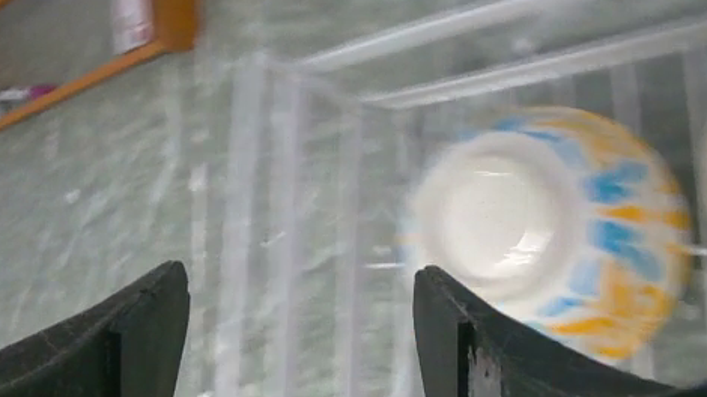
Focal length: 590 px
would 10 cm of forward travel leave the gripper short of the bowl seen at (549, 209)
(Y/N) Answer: N.
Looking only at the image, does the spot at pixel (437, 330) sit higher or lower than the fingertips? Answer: Lower.
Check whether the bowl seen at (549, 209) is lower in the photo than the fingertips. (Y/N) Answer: N.
